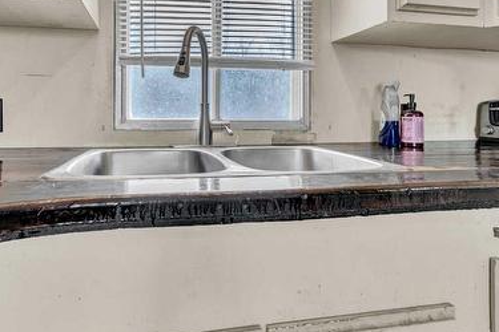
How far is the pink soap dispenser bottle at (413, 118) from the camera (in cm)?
135.5
